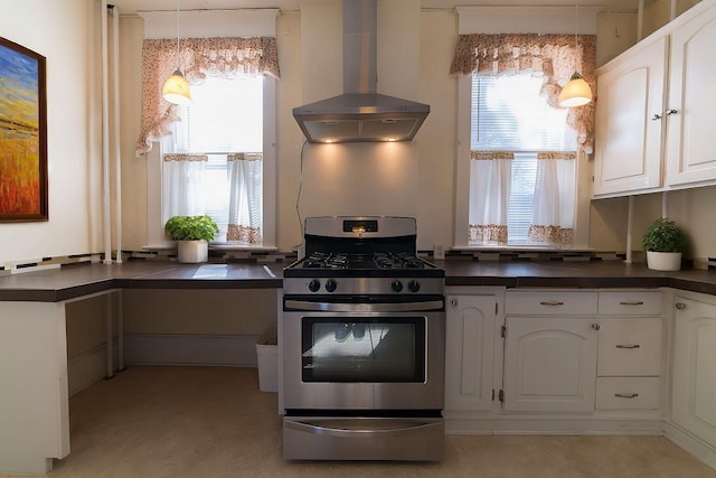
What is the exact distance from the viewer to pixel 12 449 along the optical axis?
66.0 inches

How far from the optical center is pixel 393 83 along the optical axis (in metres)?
2.41

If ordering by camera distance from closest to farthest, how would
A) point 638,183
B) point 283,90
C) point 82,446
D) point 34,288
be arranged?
point 34,288 → point 82,446 → point 638,183 → point 283,90

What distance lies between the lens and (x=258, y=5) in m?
2.64

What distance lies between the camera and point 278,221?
2.78 metres

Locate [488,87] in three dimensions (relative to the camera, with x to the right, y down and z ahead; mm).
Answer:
(952, -1103, 2668)

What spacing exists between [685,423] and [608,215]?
1405 millimetres

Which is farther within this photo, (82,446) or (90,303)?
(90,303)

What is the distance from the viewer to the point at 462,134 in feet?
8.79

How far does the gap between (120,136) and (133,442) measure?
2143 mm

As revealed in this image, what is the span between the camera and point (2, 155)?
1923mm

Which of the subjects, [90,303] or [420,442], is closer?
[420,442]

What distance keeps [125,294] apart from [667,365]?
3.58 m

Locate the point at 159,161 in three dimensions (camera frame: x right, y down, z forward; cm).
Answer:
(-151, -59, 278)

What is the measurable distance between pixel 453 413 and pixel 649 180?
1.80m

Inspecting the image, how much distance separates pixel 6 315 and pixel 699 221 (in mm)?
3721

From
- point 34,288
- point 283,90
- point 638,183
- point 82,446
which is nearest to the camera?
point 34,288

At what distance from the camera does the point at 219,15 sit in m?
2.70

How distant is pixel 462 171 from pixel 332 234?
3.59 ft

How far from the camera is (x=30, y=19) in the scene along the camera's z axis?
210 cm

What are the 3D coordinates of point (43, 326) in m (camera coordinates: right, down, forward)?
(-1.41, 0.39, 1.63)

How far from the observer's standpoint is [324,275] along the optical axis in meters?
1.79

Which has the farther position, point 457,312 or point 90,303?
point 90,303
